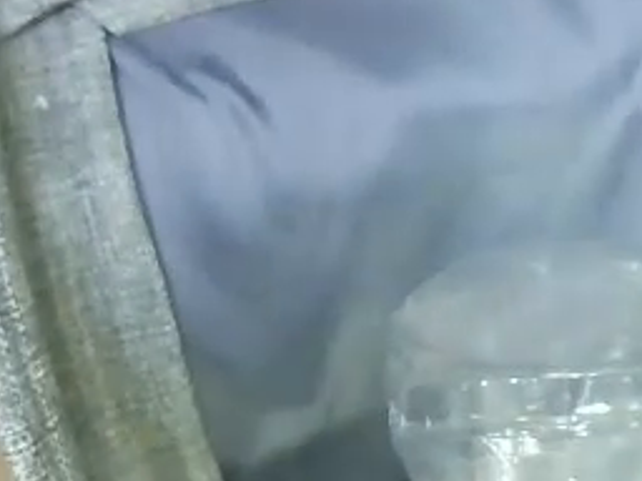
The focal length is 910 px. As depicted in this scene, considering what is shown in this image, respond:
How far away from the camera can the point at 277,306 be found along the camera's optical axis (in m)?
0.269

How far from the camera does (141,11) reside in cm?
24.3

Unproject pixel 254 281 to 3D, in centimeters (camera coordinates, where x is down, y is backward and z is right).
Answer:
(1.2, -26.7, -2.0)

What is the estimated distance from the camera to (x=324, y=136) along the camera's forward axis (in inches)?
10.35

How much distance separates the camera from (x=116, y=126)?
0.252 meters

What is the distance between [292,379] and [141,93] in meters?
0.095

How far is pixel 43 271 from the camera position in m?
0.245

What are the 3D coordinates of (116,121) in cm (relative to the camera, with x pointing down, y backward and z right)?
(-3.4, -25.2, -5.8)

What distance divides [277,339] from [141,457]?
5.4 centimetres

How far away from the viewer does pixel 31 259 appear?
237mm

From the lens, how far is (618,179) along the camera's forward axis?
10.98 inches

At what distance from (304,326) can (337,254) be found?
0.93 inches

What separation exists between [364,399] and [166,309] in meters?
0.067

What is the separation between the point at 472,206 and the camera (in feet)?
0.896

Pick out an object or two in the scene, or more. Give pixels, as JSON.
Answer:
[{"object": "clear bottle", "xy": [552, 402]}]
